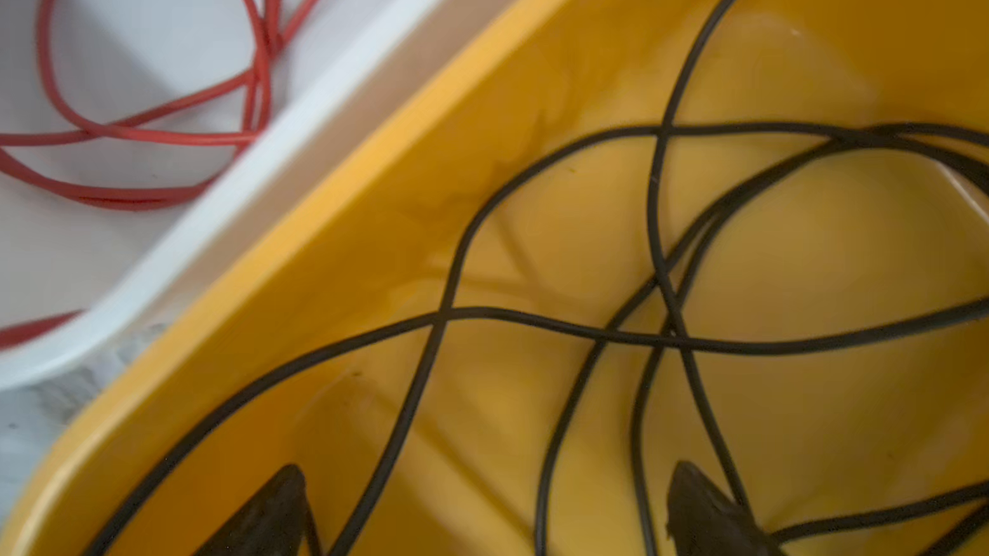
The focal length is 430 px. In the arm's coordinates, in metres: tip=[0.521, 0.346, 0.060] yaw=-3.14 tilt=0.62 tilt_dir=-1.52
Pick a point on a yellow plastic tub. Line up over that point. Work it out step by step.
Yellow plastic tub: pixel (936, 9)
Going straight down, the gripper lands at: (485, 444)
Error right in the image: about 0.105 m
Error up in the image: about 0.101 m
Image right, in the arm's axes = (cos(yaw), sin(yaw)) = (cos(-3.14), sin(-3.14)) = (-1.000, -0.002)
Image up, in the arm's axes = (-sin(yaw), cos(yaw)) = (0.002, -1.000)
Move = error right * image right + error up * image up = 0.105 * (-1.000, -0.002) + 0.101 * (0.002, -1.000) = (-0.105, -0.101) m
New position = tip + move = (0.521, 0.346) + (-0.105, -0.101) = (0.416, 0.245) m
Distance to move = sqrt((-0.105)^2 + (-0.101)^2) = 0.146 m
Lined up before moving (within 0.02 m)? 0.146 >= 0.02, so no
